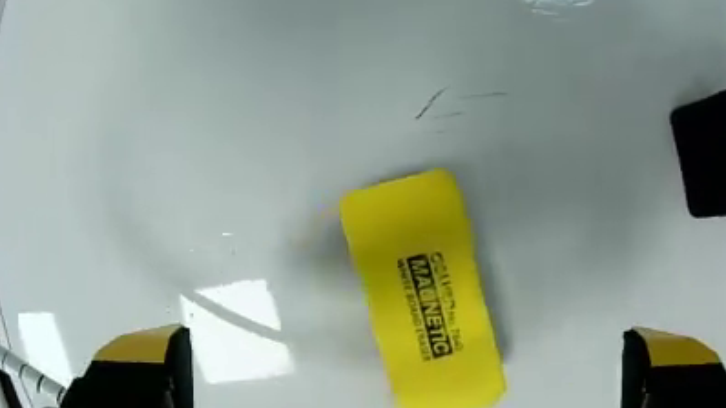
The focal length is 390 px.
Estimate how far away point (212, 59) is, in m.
0.180
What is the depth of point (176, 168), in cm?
17.1
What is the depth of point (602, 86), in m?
0.196
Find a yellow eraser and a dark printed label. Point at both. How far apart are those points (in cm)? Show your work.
Yellow eraser: at (407, 228), depth ≈ 15.1 cm
Dark printed label: at (424, 270), depth ≈ 14.9 cm
Gap in the image plane ≈ 1.8 cm
Depth gap = 15.1 - 14.9 = 0.2 cm
Total distance = √(gap in the image plane² + depth gap²) = √(1.8² + 0.2²) = 1.8 cm
